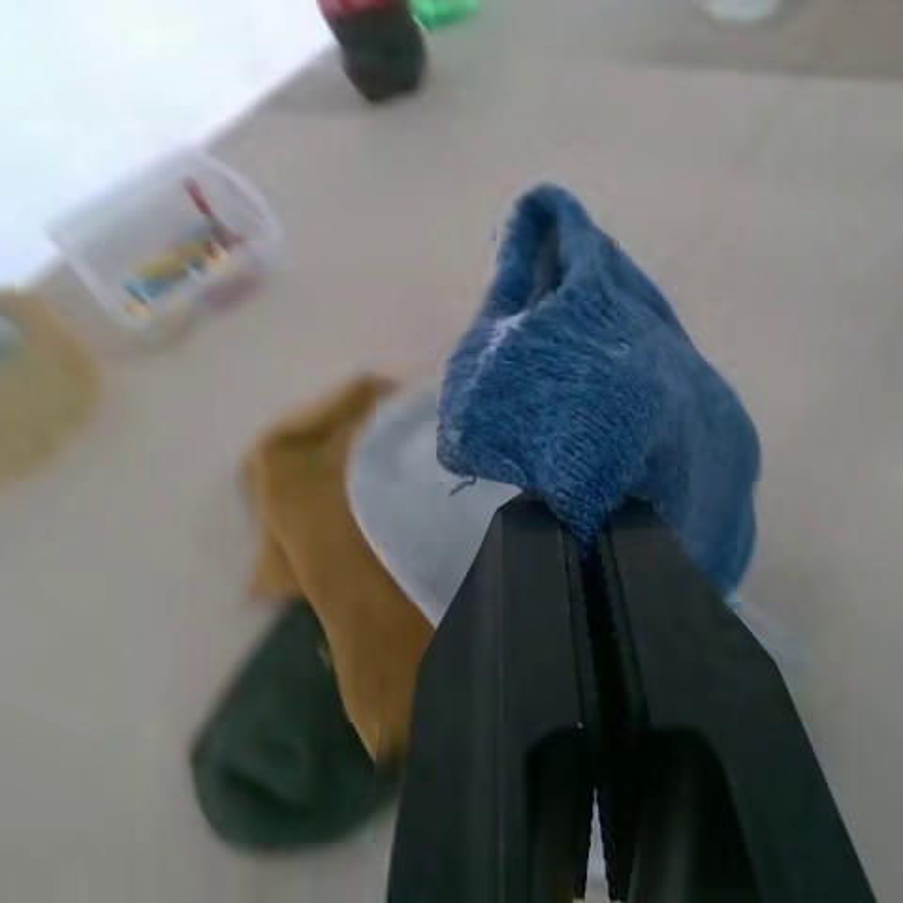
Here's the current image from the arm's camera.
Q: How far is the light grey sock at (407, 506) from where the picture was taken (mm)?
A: 257
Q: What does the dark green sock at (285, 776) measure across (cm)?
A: 5.1
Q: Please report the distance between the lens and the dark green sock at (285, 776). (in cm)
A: 23.1
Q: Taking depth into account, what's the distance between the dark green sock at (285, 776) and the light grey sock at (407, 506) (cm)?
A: 9.4
